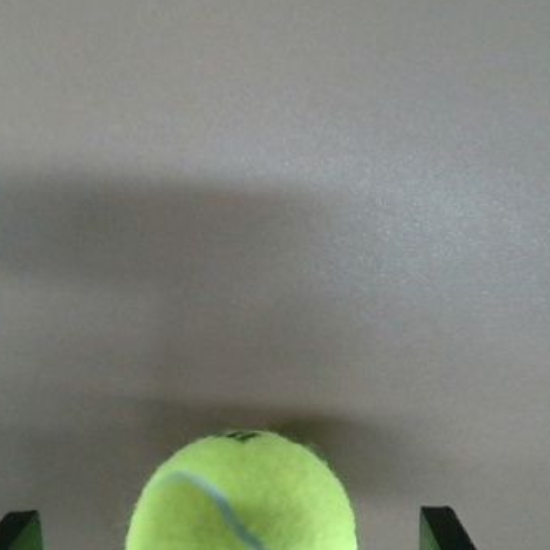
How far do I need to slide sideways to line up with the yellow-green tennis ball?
0.3 cm to the right.
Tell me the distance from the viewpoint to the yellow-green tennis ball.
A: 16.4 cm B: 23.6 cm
A
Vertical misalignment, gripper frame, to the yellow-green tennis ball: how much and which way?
0.7 cm down.
